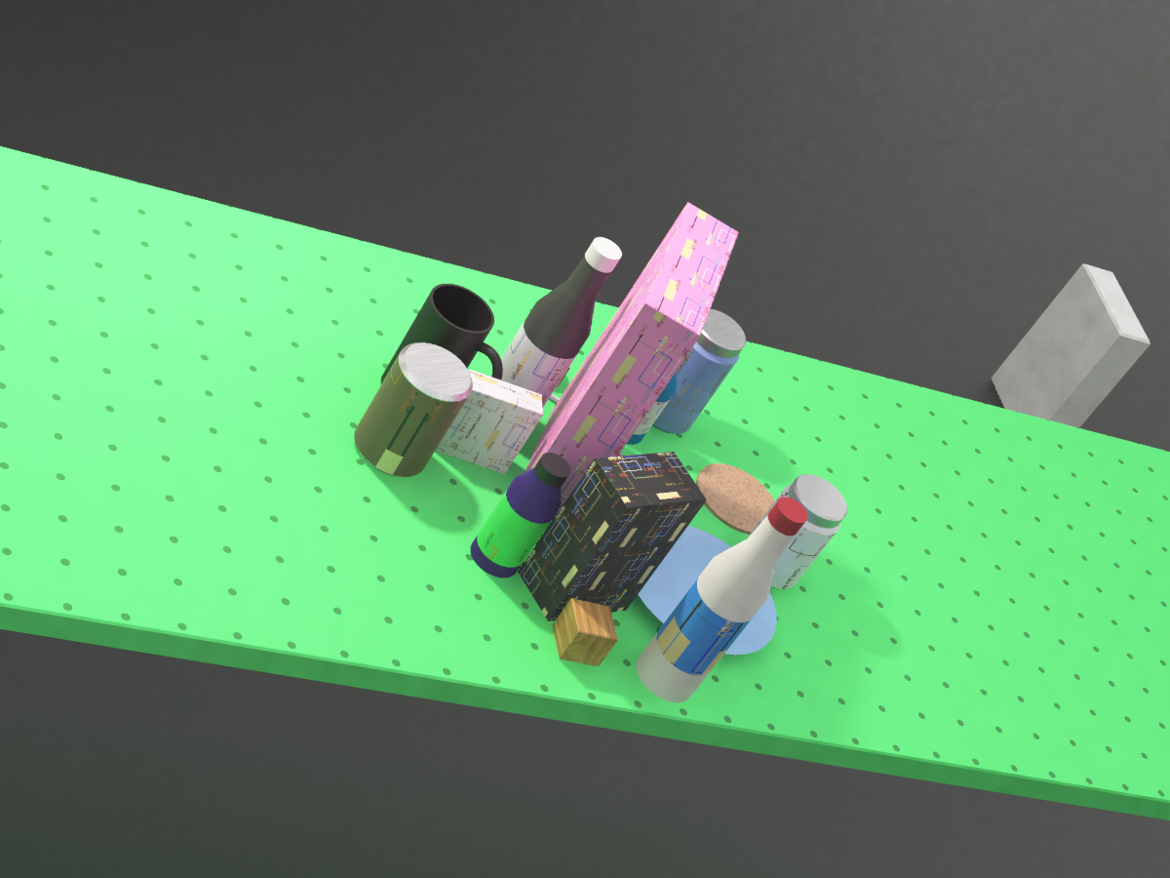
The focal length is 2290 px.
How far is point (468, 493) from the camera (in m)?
2.15
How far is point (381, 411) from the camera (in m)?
2.08
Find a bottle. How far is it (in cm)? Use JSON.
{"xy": [521, 517], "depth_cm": 203.9}
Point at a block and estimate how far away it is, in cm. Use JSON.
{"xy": [584, 632], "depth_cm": 202.5}
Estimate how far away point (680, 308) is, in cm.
200.7
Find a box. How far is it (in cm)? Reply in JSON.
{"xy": [640, 346], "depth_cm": 201.3}
